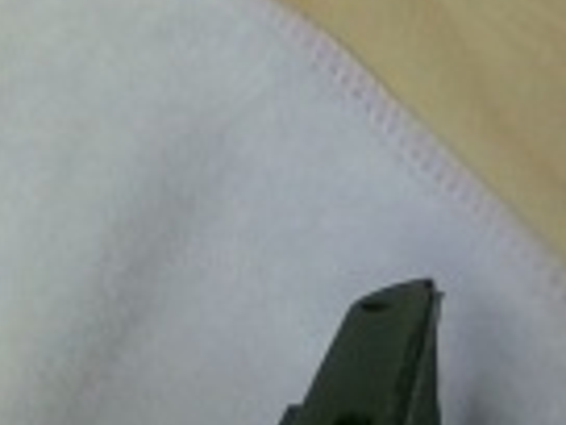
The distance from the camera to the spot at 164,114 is 0.152 m.
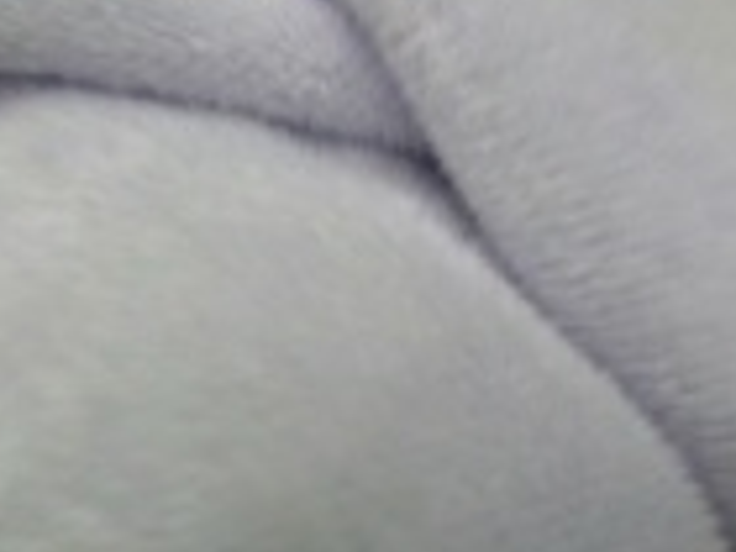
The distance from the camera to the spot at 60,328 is 0.075 m.
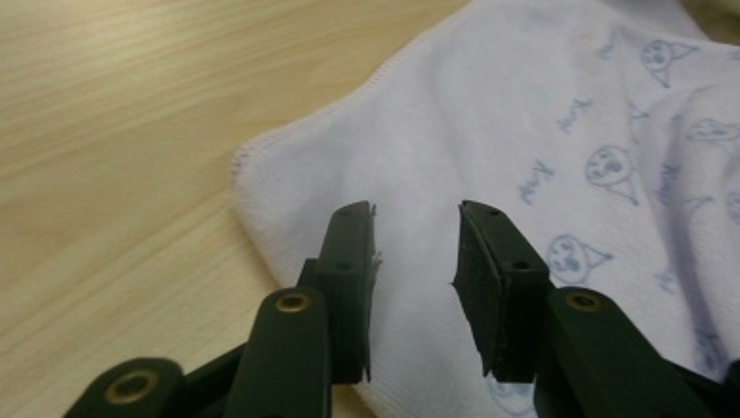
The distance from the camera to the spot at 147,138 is 0.141 m.
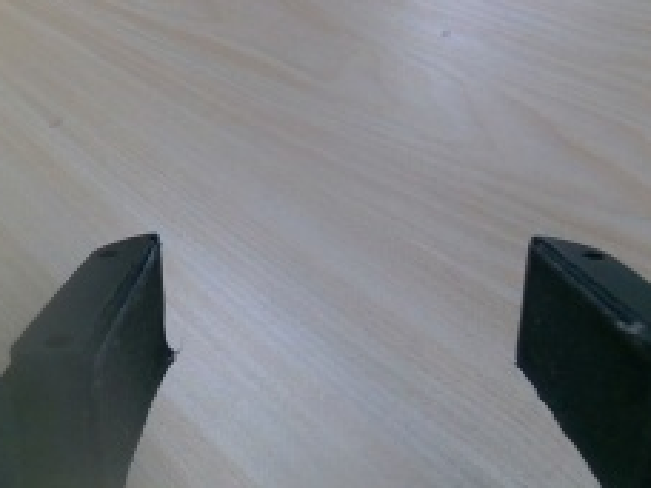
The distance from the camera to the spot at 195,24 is 0.279 m.
